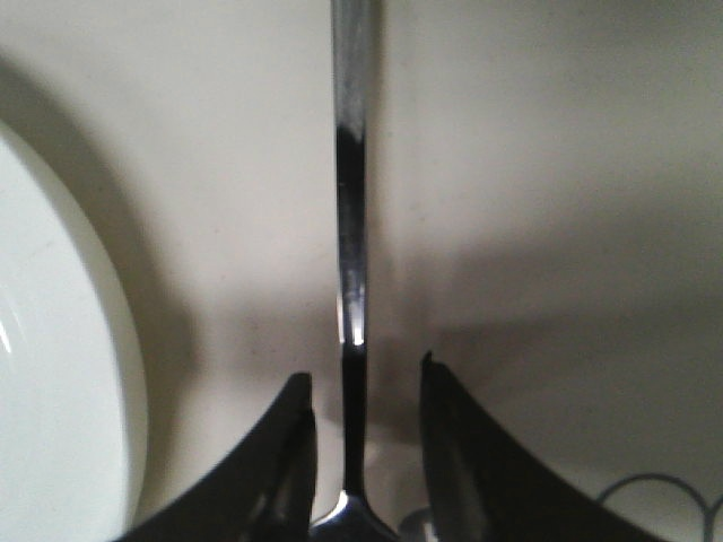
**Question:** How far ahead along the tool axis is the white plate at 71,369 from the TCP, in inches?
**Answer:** 1.1 in

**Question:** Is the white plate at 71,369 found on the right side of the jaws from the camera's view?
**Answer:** no

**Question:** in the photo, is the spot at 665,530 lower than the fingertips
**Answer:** yes

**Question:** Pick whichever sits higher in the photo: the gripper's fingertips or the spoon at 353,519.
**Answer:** the gripper's fingertips

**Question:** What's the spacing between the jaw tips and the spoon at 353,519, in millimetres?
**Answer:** 34 mm

